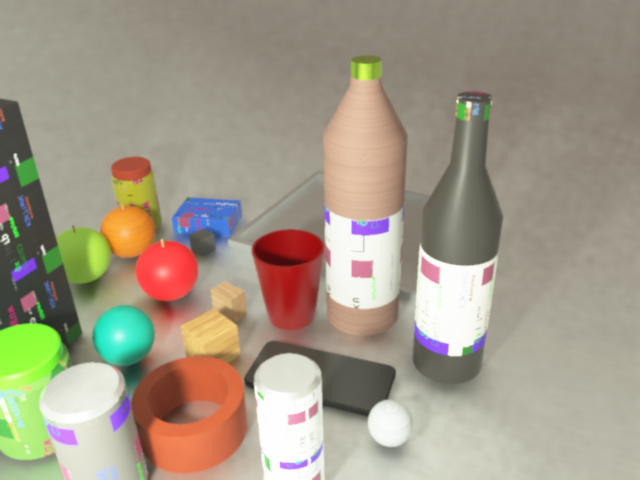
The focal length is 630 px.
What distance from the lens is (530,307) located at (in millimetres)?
782

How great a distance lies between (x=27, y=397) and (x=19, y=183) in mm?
212

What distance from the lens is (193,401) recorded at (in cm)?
66.0

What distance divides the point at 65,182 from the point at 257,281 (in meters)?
0.483

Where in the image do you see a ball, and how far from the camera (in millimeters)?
[390,423], 580 millimeters

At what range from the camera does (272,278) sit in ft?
2.324

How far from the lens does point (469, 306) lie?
0.620m

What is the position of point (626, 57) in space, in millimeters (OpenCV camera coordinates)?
(821, -489, 1698)

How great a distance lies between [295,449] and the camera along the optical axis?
509mm

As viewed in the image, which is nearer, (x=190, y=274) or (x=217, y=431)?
(x=217, y=431)

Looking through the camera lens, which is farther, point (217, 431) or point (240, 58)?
point (240, 58)

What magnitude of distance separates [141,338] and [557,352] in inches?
18.09

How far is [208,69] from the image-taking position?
1.693 m

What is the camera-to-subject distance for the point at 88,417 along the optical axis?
1.594ft

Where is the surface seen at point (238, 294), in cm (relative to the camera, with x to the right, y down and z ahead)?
(-9.7, 6.5, 75.8)

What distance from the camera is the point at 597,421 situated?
62.4cm

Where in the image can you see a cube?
(202, 242)

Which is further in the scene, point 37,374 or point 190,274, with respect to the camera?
point 190,274

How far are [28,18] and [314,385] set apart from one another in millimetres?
2287
